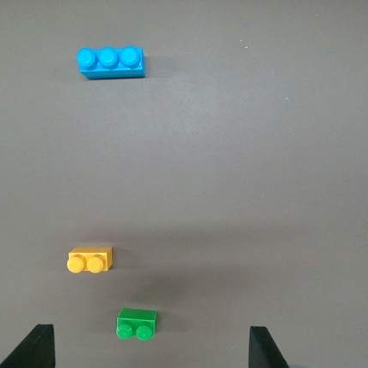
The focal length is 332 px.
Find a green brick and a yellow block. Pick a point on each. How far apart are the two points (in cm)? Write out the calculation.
Green brick: pixel (136, 323), depth ≈ 53.8 cm
Yellow block: pixel (90, 259), depth ≈ 51.7 cm
Difference across the image ≈ 12.8 cm
Depth difference = 53.8 - 51.7 = 2.1 cm
Total distance = √(difference across the image² + depth difference²) = √(12.8² + 2.1²) = 13.0 cm
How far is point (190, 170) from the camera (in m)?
0.543
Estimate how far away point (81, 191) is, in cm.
55.2
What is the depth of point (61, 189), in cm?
55.2
